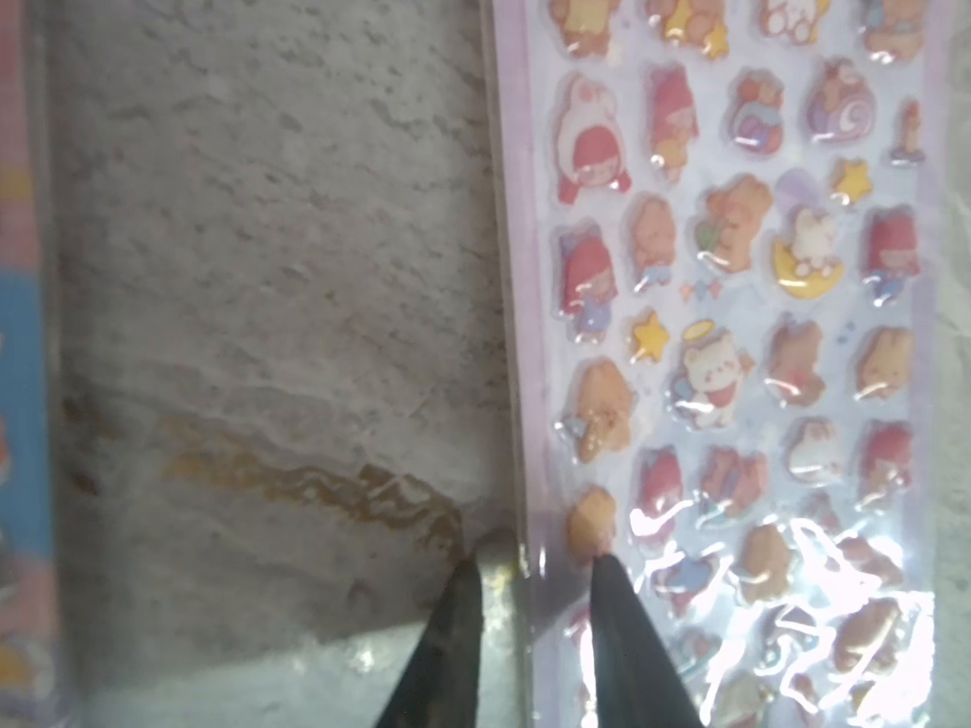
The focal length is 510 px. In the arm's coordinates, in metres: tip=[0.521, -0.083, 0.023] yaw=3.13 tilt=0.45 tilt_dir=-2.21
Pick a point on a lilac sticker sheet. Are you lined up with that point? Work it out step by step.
Lilac sticker sheet: pixel (728, 220)
Where the gripper would land: (532, 569)
Error right in the picture ≈ 0.039 m
Error up in the picture ≈ 0.062 m
Picture right, in the arm's axes = (cos(yaw), sin(yaw)) = (cos(3.13), sin(3.13)) = (-1.000, 0.012)
Picture up, in the arm's axes = (-sin(yaw), cos(yaw)) = (-0.012, -1.000)
Move = error right × picture right + error up × picture up = 0.039 × (-1.000, 0.012) + 0.062 × (-0.012, -1.000) = (-0.040, -0.062) m
Target = tip + move = (0.521, -0.083) + (-0.040, -0.062) = (0.481, -0.145) m
Length of the move = √((-0.040)² + (-0.062)²) = 0.074 m
Lined up (within 0.02 m)? 0.074 ≥ 0.02, so no
